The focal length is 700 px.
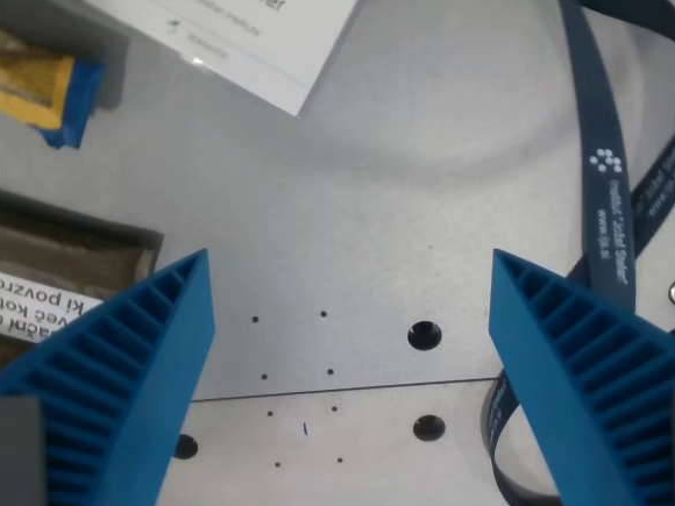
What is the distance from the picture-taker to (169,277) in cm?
13.4

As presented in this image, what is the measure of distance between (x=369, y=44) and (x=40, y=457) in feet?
0.839

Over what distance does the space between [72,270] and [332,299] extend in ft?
0.418

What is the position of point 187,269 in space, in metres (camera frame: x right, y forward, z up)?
(-0.030, 0.141, -0.003)

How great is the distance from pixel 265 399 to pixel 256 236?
0.097 meters

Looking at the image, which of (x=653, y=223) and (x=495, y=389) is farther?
(x=495, y=389)

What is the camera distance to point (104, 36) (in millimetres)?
310

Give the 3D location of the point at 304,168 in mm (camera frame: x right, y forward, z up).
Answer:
(-16, 333, 40)

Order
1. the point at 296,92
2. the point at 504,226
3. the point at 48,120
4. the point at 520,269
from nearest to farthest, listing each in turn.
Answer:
the point at 520,269 → the point at 48,120 → the point at 296,92 → the point at 504,226

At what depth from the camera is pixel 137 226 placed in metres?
0.347

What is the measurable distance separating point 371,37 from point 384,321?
0.143 metres

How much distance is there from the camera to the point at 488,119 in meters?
0.323

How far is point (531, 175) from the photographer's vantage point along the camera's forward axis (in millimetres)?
334

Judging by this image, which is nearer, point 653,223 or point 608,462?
point 608,462

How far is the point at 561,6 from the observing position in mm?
301

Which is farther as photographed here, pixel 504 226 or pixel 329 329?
pixel 329 329

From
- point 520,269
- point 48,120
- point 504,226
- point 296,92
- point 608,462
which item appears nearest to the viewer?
point 608,462

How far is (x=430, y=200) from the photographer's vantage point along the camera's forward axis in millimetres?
339

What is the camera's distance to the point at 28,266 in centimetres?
34.9

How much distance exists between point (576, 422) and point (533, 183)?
242 millimetres

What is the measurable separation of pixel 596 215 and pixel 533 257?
0.120 ft

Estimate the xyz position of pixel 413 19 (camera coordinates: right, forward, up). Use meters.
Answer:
(0.033, 0.305, 0.101)

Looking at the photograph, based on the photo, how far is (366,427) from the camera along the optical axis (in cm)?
39.5
